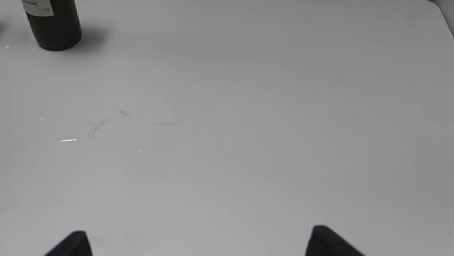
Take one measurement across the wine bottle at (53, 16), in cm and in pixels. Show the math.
Real size ≈ 5.8 cm
Edges: (29, 23), (77, 11)
Size in the image = √((77 − 29)² + (23 − 11)²) = 49 px
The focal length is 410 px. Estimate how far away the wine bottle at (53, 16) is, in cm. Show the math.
Distance = focal length × real size / size in the image = 410 × 5.8 / 49 = 48.5 cm
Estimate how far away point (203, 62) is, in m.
0.507
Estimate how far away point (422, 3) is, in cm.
59.3
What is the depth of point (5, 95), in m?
0.467
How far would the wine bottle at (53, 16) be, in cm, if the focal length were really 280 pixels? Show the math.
Distance = focal length × real size / size in the image = 280 × 5.8 / 49 = 33.1 cm
